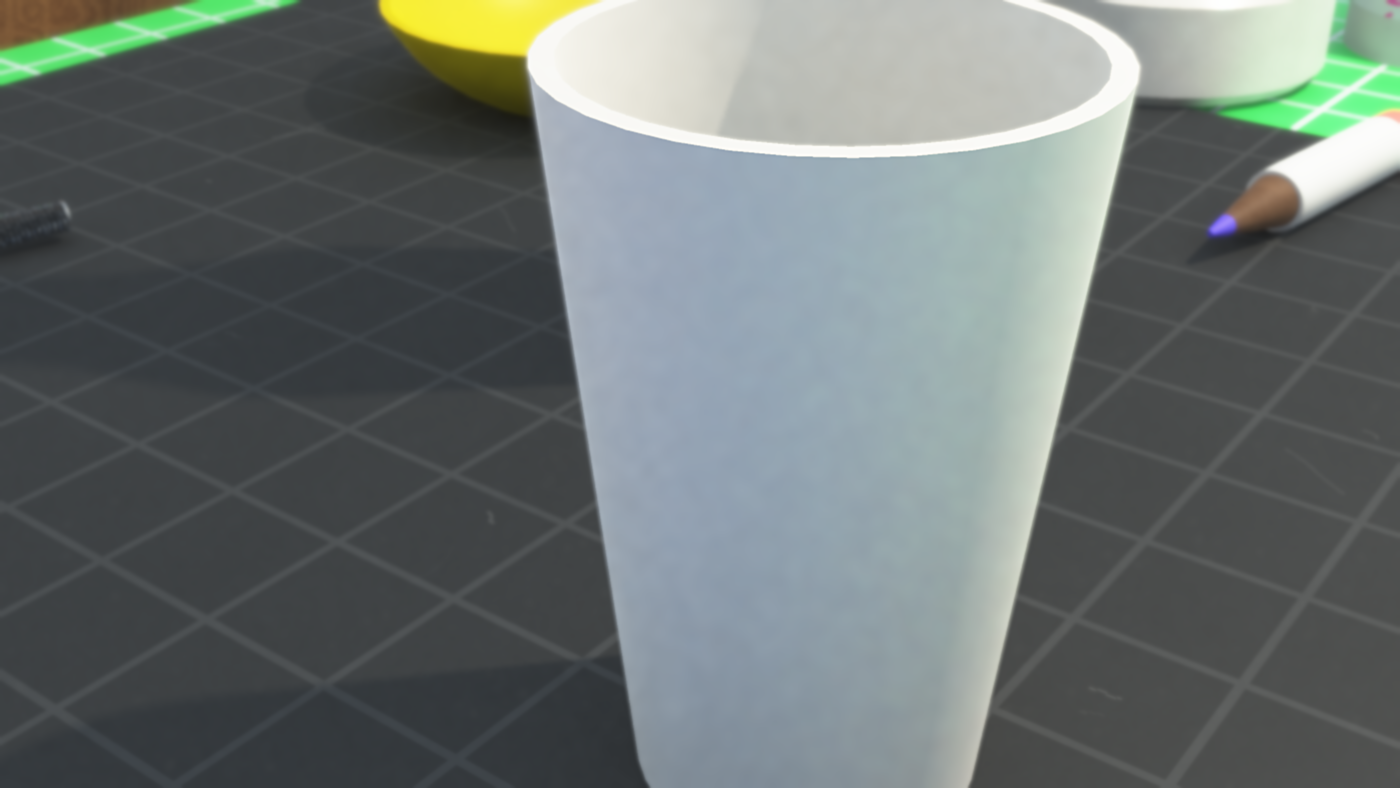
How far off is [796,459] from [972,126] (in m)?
0.062

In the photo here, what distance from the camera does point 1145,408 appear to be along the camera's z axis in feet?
1.085

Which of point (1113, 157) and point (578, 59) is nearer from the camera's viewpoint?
point (1113, 157)

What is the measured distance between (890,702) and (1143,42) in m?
0.328

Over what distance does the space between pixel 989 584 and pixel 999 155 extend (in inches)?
2.44

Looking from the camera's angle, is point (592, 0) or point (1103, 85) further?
point (592, 0)

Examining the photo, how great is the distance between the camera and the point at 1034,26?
0.685ft

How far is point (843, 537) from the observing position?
18.9 cm

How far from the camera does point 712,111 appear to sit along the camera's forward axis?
8.85 inches

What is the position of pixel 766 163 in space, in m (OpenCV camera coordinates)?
(0.007, -0.023, 0.163)

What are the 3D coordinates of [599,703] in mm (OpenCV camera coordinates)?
(-15, 47, 250)

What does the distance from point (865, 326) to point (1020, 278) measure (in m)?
0.018

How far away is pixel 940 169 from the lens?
0.538 ft

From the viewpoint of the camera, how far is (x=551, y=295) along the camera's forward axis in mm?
378

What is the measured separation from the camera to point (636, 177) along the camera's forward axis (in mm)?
172

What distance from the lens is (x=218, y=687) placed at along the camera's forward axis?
25.4cm

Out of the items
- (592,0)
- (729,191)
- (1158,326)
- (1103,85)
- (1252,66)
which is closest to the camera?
(729,191)

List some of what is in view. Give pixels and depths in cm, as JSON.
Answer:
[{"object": "marker", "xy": [1316, 178], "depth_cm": 40.6}]
